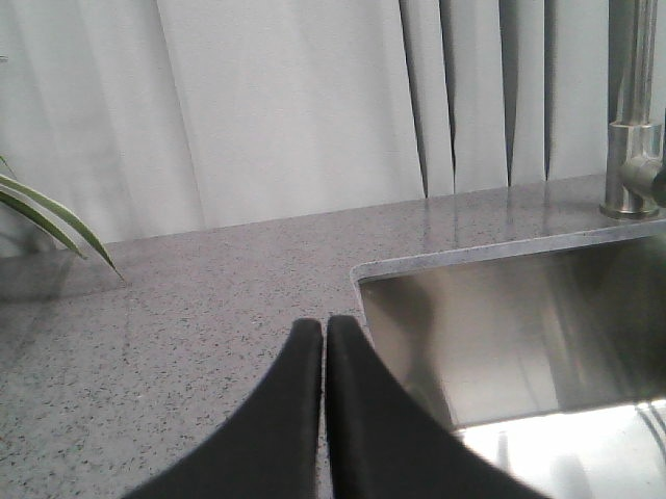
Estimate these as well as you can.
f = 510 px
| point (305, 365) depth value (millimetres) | 89 |
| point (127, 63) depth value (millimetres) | 556 |
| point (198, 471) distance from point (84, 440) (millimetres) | 281 |
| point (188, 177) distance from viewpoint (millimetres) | 603 |
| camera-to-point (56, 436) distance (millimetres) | 302 |
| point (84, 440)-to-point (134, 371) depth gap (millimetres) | 61 |
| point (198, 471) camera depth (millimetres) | 60 |
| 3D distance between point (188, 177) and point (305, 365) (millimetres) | 542 |
